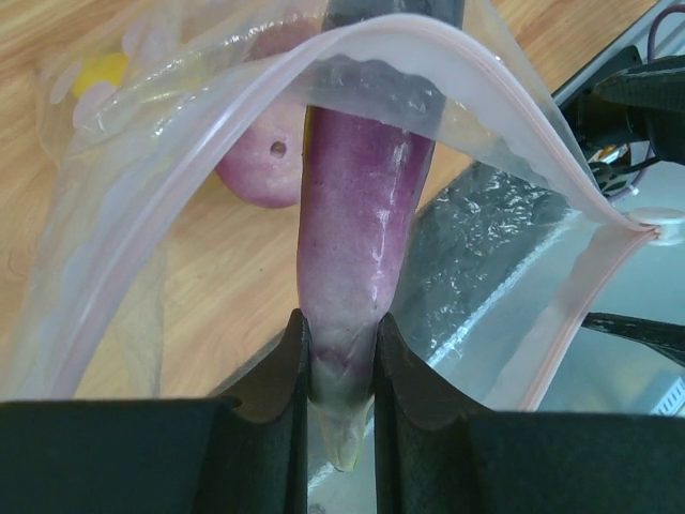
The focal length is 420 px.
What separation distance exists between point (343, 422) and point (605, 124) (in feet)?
1.44

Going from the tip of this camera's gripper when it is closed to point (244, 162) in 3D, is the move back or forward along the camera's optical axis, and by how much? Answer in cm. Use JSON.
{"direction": "forward", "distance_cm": 12.9}

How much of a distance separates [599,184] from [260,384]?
0.52 metres

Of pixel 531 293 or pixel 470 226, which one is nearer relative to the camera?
pixel 470 226

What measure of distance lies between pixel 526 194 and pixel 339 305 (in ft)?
1.26

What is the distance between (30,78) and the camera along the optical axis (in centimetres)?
27.2

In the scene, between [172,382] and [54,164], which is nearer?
[54,164]

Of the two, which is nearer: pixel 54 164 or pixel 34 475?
pixel 34 475

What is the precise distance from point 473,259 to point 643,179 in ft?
0.90

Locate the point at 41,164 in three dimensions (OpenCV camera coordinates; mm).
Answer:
(-210, -65, 280)

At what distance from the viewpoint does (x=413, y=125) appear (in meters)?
0.12

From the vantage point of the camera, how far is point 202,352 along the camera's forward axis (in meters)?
0.34

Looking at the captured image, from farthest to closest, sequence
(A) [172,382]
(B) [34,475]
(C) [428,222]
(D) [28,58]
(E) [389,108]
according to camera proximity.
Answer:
(C) [428,222], (A) [172,382], (D) [28,58], (E) [389,108], (B) [34,475]

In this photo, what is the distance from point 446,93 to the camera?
0.13 meters

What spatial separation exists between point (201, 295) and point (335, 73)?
0.839 ft

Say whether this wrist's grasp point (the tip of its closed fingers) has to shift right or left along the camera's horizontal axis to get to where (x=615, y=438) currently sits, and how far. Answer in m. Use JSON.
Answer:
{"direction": "right", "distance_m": 0.021}

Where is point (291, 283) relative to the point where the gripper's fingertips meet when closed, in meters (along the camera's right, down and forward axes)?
(-0.049, 0.000, 0.214)

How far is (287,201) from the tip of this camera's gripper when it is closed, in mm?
173

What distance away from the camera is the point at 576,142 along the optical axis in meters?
0.46

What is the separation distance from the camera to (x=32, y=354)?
29.1 cm

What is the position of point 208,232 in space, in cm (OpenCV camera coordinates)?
(-11.2, -2.1, 32.9)

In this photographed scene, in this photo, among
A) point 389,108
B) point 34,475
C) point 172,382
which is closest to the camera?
point 34,475

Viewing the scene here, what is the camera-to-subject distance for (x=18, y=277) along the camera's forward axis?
285 mm

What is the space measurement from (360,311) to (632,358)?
1.938ft

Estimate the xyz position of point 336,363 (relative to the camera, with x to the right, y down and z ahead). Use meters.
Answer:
(-0.004, 0.031, 0.125)

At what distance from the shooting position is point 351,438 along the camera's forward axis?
0.13 m

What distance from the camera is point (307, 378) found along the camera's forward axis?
121 millimetres
